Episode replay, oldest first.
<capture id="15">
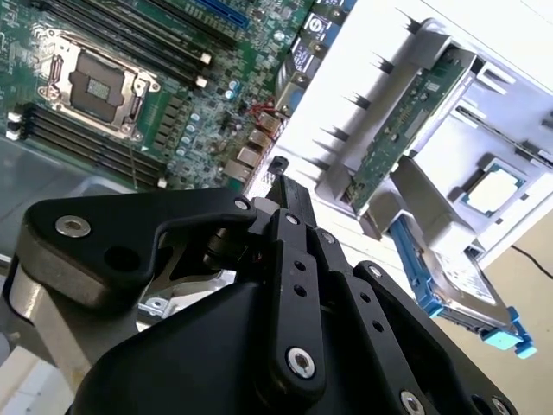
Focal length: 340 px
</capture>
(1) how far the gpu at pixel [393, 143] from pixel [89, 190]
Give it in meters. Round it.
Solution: 0.30 metres
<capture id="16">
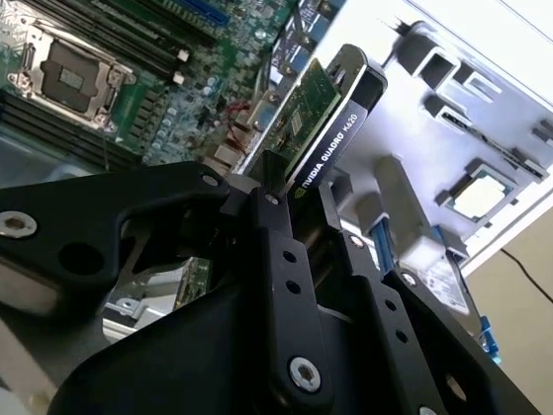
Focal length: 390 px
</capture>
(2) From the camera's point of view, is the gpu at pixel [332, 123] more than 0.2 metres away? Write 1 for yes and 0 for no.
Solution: 0
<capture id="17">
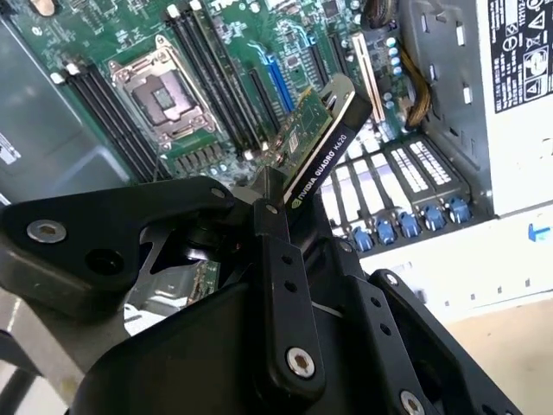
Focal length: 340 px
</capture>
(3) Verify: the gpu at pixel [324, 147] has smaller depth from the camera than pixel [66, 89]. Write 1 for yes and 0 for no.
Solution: 1
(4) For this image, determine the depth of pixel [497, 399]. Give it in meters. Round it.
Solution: 0.08 metres
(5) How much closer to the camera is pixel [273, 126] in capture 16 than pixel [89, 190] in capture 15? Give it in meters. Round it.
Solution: 0.18 metres
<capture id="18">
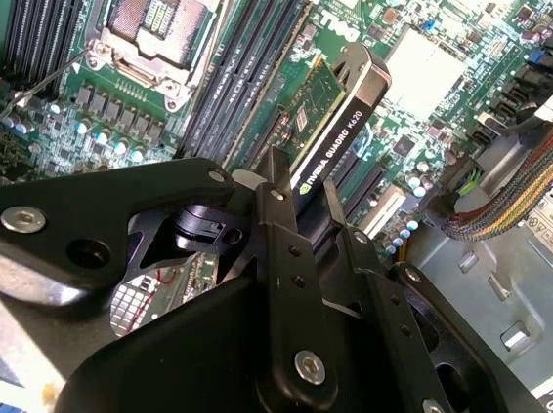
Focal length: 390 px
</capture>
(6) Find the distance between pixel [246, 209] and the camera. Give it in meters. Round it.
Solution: 0.12 metres
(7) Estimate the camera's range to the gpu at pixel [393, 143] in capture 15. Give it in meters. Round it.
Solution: 0.31 metres
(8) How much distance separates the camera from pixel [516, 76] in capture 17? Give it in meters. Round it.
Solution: 0.19 metres
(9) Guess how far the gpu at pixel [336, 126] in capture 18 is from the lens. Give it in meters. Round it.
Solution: 0.13 metres
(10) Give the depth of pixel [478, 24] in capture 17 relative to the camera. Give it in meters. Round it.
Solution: 0.18 metres
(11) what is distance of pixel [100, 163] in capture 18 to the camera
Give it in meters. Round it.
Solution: 0.29 metres
